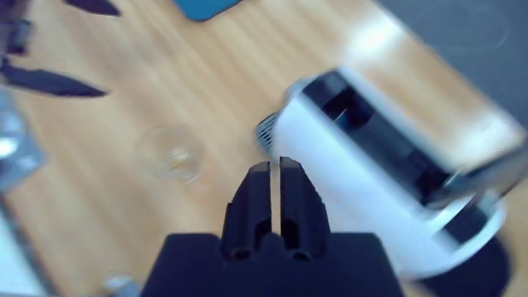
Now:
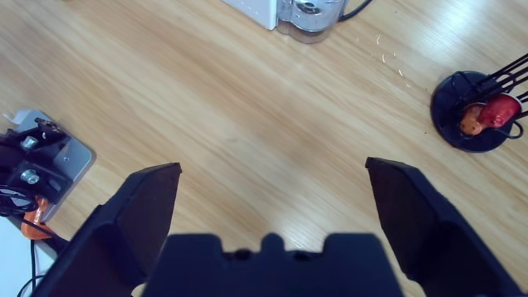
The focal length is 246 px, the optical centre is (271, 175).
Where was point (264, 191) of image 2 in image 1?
out of view
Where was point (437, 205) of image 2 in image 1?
on the gripper
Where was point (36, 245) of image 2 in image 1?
out of view
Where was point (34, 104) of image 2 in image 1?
[129, 273]
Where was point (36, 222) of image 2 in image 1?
out of view
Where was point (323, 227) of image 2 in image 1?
out of view
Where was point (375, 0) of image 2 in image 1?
hidden
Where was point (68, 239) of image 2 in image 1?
out of view
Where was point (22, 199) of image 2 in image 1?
out of view
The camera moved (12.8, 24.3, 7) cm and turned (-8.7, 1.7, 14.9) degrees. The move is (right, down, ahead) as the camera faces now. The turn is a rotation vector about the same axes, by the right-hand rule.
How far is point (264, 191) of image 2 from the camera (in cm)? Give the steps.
Match in image 1: out of view, so can't triangulate
Estimated depth ≈ 31.4 cm
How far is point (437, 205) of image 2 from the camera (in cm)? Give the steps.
Match in image 1: it moves with the camera, so can't triangulate
Estimated depth ≈ 7.6 cm
